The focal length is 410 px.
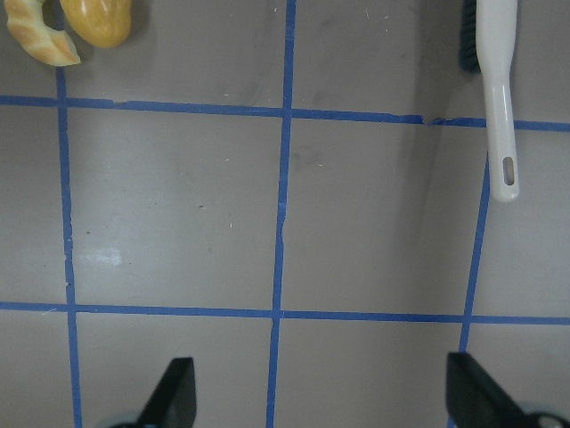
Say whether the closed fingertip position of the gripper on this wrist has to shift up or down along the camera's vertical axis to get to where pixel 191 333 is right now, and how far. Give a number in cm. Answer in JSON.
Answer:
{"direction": "down", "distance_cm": 8.6}

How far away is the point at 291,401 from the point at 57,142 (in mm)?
416

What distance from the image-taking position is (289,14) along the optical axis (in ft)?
1.431

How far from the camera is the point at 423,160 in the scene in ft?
1.549

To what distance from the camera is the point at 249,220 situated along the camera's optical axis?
1.568 feet

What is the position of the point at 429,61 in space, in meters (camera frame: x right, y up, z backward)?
(0.157, 0.169, -0.451)

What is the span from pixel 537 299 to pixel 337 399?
28.0 centimetres

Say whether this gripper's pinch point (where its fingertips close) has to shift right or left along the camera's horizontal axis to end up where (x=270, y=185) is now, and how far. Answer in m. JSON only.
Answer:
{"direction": "left", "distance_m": 0.030}

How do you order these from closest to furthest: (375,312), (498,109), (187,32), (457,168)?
1. (498,109)
2. (187,32)
3. (457,168)
4. (375,312)

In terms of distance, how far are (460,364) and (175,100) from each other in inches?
15.75

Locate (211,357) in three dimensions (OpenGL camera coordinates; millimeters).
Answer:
(-92, -174, -510)

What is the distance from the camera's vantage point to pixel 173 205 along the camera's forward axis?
47.1 centimetres

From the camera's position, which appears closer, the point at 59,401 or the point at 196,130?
the point at 196,130

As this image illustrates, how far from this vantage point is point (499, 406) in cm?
11.1

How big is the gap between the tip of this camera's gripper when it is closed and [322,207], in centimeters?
32.6

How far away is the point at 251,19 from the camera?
43.6 cm

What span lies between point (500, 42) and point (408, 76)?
9.3 cm

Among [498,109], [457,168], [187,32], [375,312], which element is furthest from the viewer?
[375,312]

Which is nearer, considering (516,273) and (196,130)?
(196,130)

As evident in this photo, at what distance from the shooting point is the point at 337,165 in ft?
1.539

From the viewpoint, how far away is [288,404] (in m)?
0.527

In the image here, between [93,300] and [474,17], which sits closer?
[474,17]

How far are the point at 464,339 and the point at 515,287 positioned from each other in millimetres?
89

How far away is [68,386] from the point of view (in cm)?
51.1

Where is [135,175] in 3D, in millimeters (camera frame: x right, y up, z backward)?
(-168, 45, -463)

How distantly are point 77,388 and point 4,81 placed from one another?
36.8 cm

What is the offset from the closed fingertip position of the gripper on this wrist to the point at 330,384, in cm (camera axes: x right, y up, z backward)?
(4.4, -15.6, -36.3)
